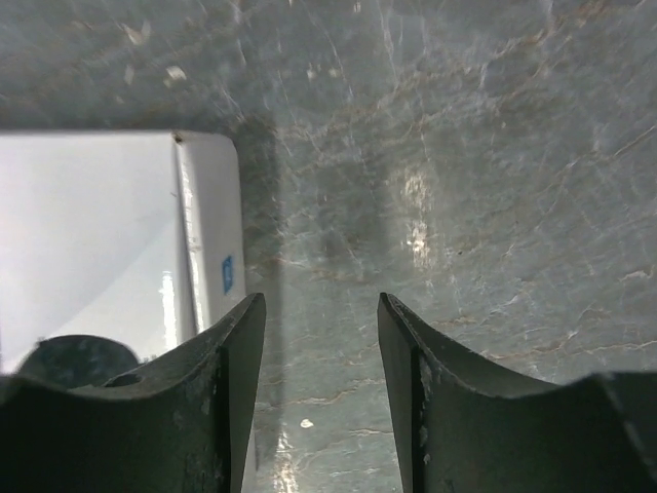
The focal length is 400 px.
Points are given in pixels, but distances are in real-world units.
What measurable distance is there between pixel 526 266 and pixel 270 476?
198 mm

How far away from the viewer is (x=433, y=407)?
75mm

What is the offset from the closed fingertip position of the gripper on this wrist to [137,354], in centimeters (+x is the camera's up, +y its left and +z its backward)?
(-2.2, 7.4, -1.2)

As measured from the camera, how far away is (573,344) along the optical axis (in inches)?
8.47

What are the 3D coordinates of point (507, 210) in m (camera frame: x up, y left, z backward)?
(0.019, -0.090, -0.198)

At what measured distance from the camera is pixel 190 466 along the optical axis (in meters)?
0.068

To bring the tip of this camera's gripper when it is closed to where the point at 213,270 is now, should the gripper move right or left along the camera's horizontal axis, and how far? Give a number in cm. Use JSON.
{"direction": "left", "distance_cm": 4.3}

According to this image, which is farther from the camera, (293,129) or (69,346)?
(293,129)

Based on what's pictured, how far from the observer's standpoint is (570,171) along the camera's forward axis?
19.1cm

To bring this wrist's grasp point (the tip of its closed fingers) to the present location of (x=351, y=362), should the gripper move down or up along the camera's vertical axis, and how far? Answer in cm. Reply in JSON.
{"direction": "down", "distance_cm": 4.4}

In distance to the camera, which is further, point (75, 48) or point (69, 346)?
point (75, 48)

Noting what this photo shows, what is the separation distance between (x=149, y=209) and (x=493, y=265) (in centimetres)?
16.3

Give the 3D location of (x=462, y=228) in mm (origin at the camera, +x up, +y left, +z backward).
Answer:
(10, -68, -201)

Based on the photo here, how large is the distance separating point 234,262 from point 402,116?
106 millimetres

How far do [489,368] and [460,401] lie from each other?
2.5 cm

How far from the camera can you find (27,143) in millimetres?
140

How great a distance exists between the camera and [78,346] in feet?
0.496

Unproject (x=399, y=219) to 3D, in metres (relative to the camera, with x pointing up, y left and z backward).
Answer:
(0.014, -0.037, -0.202)

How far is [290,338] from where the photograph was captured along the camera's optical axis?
0.224 m

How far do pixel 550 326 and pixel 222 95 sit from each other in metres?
0.206

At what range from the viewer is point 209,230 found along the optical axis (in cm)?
15.8

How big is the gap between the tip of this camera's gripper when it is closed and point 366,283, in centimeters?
6.8

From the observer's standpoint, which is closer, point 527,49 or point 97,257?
point 97,257

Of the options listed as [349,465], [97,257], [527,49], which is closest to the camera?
[97,257]

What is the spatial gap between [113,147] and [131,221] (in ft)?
0.087

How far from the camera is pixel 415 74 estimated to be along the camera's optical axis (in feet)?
0.601

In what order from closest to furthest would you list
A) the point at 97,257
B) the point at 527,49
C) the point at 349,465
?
the point at 97,257, the point at 527,49, the point at 349,465
